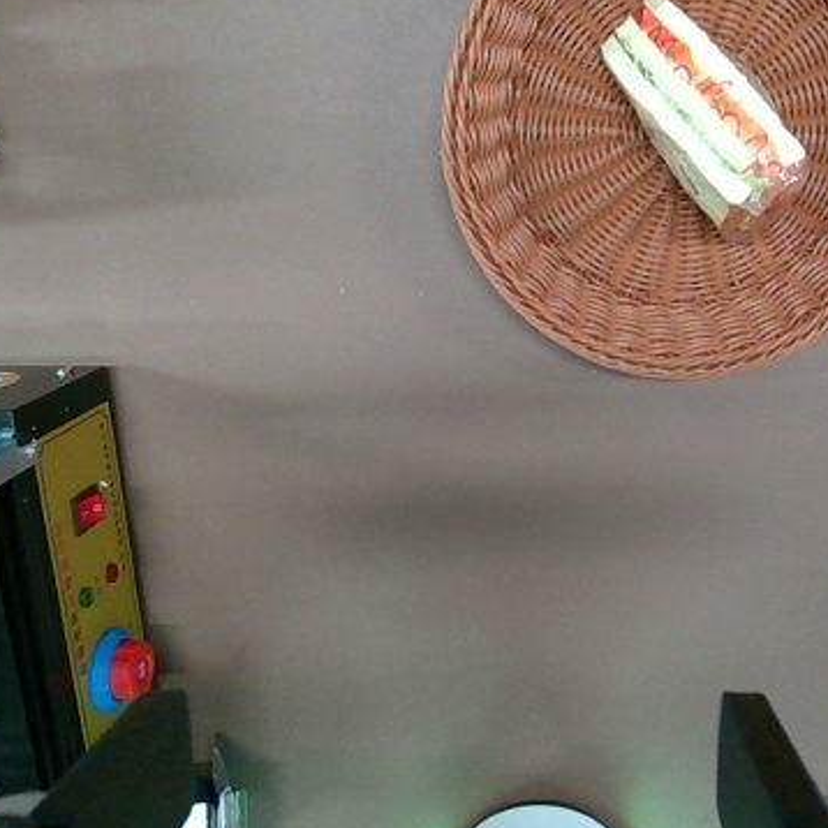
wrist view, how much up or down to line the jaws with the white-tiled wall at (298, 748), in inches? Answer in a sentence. I don't see the white-tiled wall anywhere in the frame.
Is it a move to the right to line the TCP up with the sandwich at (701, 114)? Yes.
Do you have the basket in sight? Yes.
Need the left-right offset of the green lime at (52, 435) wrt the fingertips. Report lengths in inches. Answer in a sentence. I can't tell, because I don't see any green lime.
